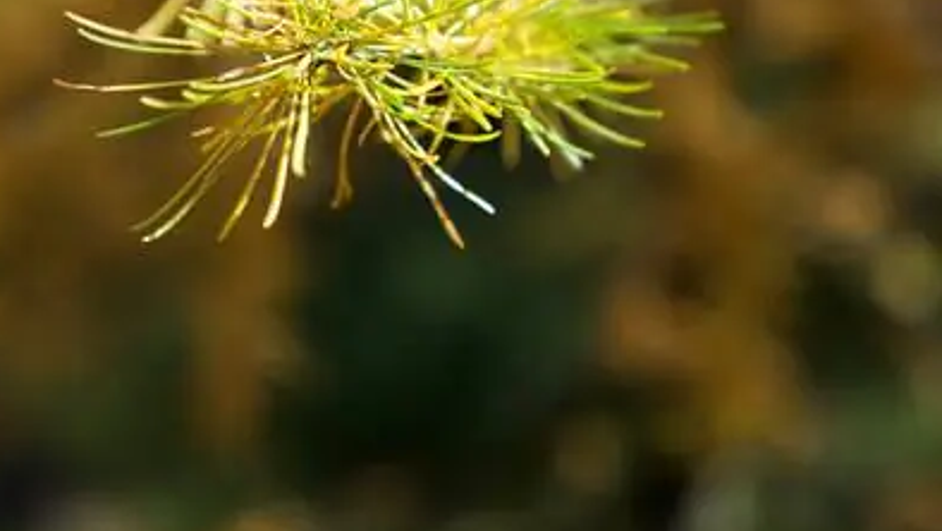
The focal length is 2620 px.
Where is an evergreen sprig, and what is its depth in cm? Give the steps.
Location: (393, 51)
Edge pixels: (87, 84), (704, 27)
Size in pixels = √((704 - 87)² + (84 - 27)²) = 620 px
Physical size ≈ 6.5 cm
Distance from the camera = focal length × physical size / size in pixels = 2620 × 6.5 / 620 = 27.5 cm
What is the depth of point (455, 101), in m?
0.27
